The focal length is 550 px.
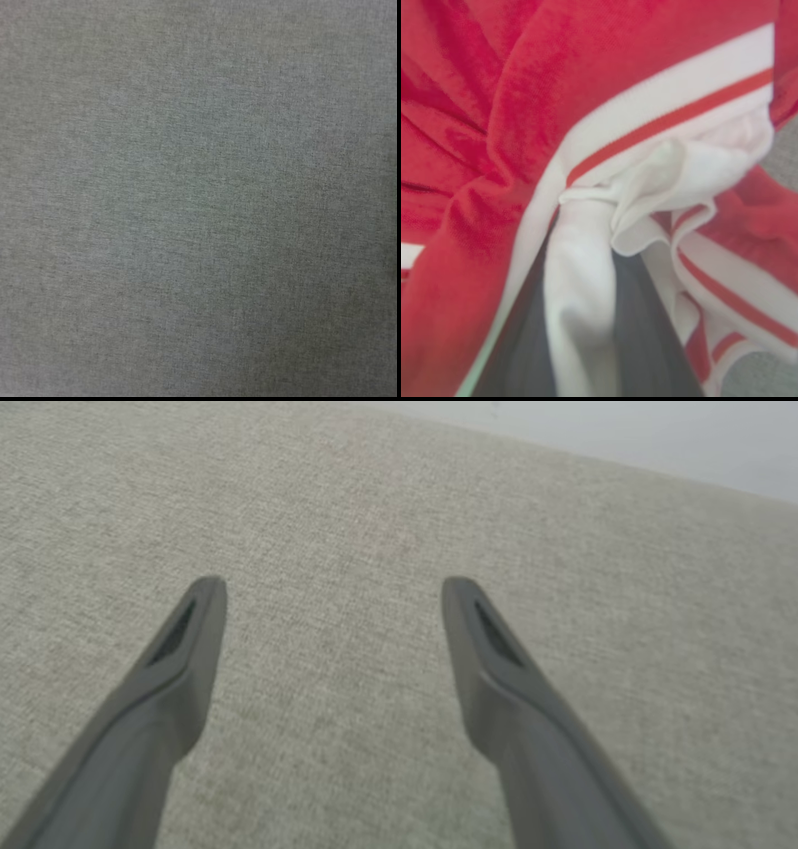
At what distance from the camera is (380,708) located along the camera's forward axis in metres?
0.150

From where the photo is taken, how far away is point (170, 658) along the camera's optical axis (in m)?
0.083

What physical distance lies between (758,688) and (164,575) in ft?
0.607

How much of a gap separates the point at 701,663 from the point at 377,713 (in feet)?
0.334

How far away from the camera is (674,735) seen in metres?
0.158

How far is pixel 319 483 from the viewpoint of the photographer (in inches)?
8.64

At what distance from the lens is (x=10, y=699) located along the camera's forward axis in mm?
134

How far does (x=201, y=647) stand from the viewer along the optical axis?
88 millimetres

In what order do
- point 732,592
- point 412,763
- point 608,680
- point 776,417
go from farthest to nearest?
point 776,417 > point 732,592 > point 608,680 > point 412,763

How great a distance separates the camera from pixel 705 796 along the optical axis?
0.148 metres

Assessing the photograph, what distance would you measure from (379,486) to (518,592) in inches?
3.02

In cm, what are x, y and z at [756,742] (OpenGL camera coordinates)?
(9.5, -3.1, -16.1)

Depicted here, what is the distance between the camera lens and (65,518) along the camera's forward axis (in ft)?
0.602

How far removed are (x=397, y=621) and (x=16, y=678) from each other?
0.110 m

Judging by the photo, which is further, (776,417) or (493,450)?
(776,417)

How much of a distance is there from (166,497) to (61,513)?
3.9cm

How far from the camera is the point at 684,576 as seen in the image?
0.207 meters

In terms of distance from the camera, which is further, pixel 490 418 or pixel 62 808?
pixel 490 418

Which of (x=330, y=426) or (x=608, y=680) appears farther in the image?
(x=330, y=426)

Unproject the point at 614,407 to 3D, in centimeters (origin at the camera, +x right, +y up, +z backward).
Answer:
(15.8, 16.0, -40.5)

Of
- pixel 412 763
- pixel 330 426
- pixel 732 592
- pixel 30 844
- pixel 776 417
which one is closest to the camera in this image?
pixel 30 844

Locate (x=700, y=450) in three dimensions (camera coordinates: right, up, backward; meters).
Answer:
(0.218, 0.128, -0.412)

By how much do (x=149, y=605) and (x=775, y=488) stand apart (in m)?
0.442
